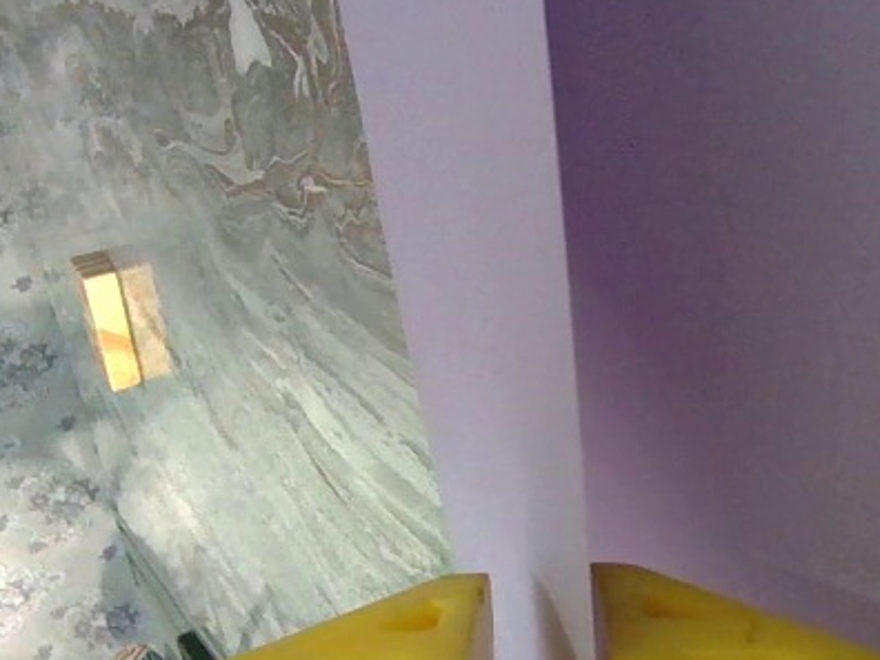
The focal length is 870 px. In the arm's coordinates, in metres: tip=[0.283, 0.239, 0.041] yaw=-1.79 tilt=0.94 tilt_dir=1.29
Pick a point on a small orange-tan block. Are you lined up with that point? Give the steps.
Small orange-tan block: pixel (118, 321)
Where the gripper would land if lowered vertically: (663, 542)
Gap right in the picture: about -0.346 m
Gap up in the picture: about -0.096 m (as if seen from straight overhead; perspective puts the point's pixel above the landing spot)
Picture right, in the arm's axes = (cos(yaw), sin(yaw)) = (cos(-1.79), sin(-1.79)) = (-0.217, -0.976)
Picture up, in the arm's axes = (-sin(yaw), cos(yaw)) = (0.976, -0.217)
Move = gap right * picture right + gap up * picture up = -0.346 * (-0.217, -0.976) + (-0.096) * (0.976, -0.217) = (-0.019, 0.359) m
Target = tip + move = (0.283, 0.239) + (-0.019, 0.359) = (0.264, 0.598) m
Length of the move = sqrt((-0.019)^2 + 0.359^2) = 0.360 m
Lined up (within 0.02 m)? 0.360 >= 0.02, so no
